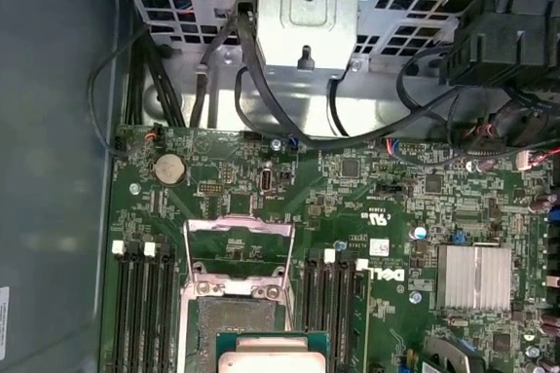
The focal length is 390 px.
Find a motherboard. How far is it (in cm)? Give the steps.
Pixel: (442, 279)
Opposite edges: (104, 275), (547, 301)
Apparent span = √((547 - 104)² + (301 - 275)²) = 444 px
Real span ≈ 30.4 cm
Depth = focal length · real span / apparent span = 390 · 30.4 / 444 = 26.7 cm
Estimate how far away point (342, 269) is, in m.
0.254
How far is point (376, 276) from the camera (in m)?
0.263
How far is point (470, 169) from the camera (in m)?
0.266
